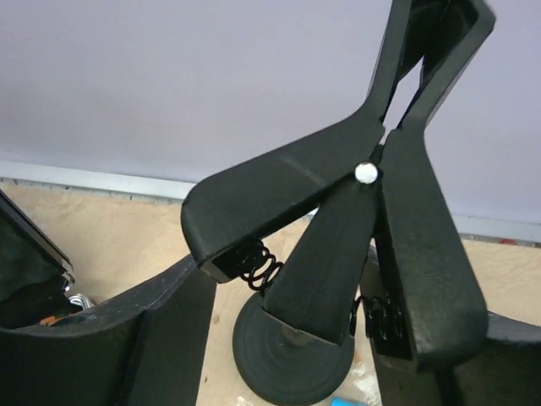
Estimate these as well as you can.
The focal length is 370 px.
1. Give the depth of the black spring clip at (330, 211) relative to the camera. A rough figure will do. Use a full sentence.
The depth at the black spring clip at (330, 211) is 8 centimeters.
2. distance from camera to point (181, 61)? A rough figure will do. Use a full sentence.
From where the picture was taken, point (181, 61) is about 26 centimeters away.
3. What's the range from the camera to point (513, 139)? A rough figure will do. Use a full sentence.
Point (513, 139) lies at roughly 28 centimeters from the camera.
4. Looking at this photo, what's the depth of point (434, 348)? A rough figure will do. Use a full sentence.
The estimated depth of point (434, 348) from the camera is 6 centimeters.
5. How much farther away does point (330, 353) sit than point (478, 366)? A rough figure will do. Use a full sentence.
Point (330, 353) is farther from the camera than point (478, 366) by 26 centimeters.
